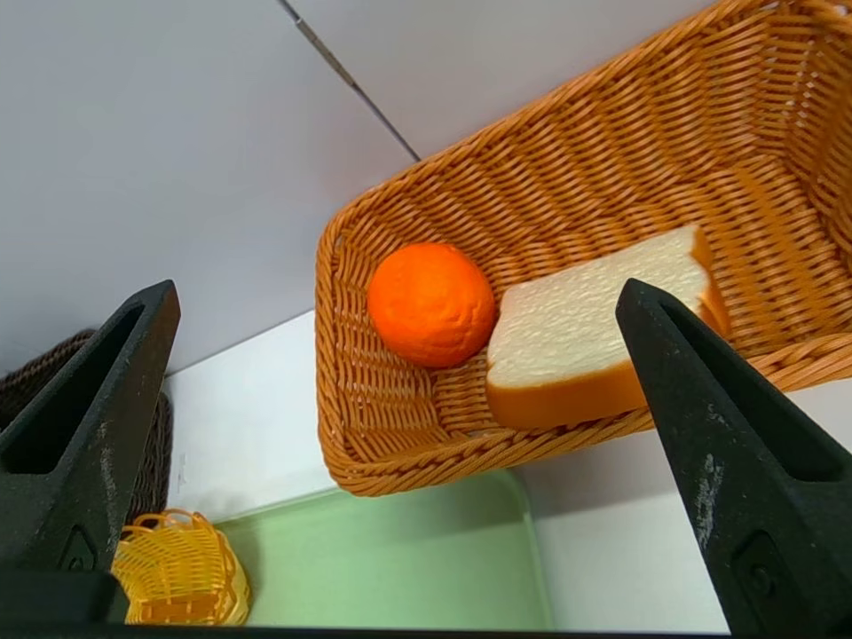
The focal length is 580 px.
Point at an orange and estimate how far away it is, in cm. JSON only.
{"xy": [430, 289], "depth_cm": 32.8}
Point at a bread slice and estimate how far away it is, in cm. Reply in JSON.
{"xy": [560, 369], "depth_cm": 23.9}
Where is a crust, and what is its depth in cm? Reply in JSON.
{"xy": [584, 398], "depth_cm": 22.9}
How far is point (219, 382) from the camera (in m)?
0.549
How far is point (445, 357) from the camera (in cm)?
34.4
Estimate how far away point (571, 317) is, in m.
0.275
